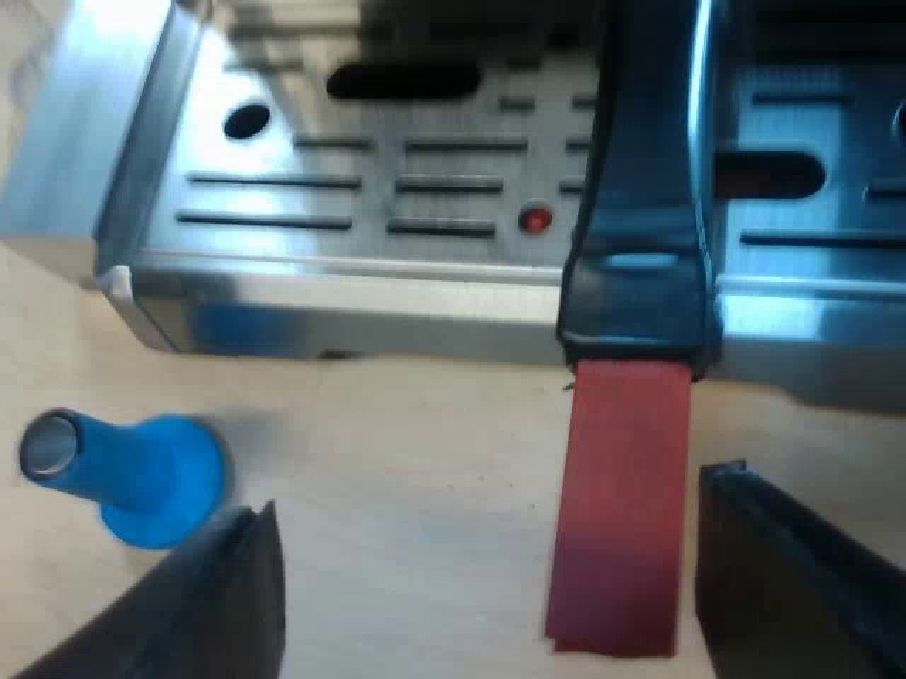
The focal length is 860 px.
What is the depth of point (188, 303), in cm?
29.9
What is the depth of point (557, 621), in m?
0.131
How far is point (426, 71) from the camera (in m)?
0.300
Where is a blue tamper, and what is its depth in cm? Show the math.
Pixel: (156, 473)
Endpoints: (24, 474), (223, 485)
Size in the image = √((223 − 24)² + (485 − 474)²) = 199 px
Actual size ≈ 6.8 cm
Distance from the camera = focal length × actual size / size in the image = 860 × 6.8 / 199 = 29.4 cm
